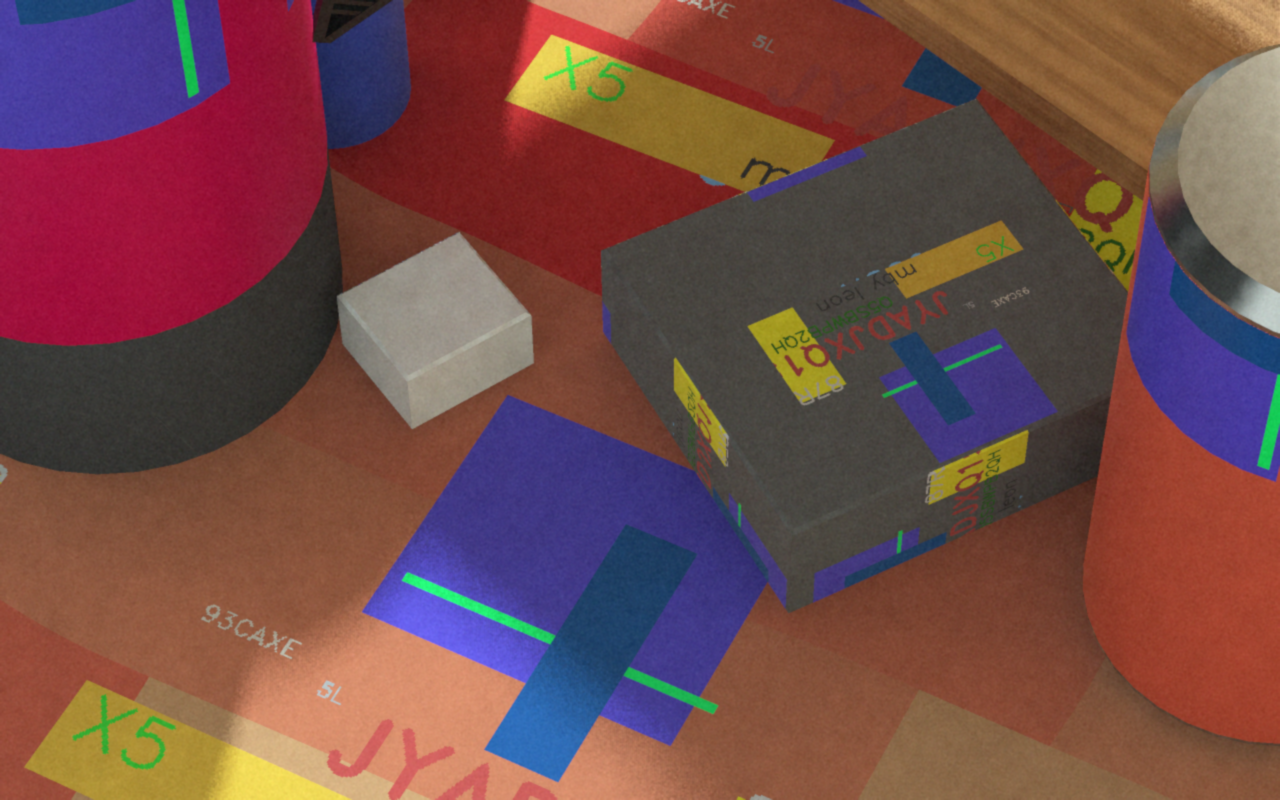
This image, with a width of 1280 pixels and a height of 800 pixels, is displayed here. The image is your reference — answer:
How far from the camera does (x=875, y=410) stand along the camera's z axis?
638 mm

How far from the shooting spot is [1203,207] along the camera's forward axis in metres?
0.542

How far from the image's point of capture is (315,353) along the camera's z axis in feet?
2.215

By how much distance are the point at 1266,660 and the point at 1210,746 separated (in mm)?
32

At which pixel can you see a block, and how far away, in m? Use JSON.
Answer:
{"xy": [436, 329], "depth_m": 0.663}

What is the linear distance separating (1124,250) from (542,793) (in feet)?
0.558

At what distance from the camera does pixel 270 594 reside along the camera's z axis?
0.646m

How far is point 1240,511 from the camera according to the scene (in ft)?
1.866

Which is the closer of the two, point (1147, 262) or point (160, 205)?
point (1147, 262)

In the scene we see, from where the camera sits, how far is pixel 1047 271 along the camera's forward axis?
2.157 feet

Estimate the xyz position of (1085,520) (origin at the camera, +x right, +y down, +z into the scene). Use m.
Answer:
(0.084, 0.023, 0.655)

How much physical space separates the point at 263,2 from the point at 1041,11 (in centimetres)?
19.6

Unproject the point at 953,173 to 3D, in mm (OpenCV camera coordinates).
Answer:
(61, -44, 673)

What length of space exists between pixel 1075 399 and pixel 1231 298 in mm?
106

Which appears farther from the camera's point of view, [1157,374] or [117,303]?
[117,303]

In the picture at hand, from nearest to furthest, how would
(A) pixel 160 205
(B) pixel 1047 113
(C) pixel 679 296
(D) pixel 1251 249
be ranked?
(D) pixel 1251 249
(A) pixel 160 205
(C) pixel 679 296
(B) pixel 1047 113

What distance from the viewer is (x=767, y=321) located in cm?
65.1

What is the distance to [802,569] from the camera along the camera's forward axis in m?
0.632
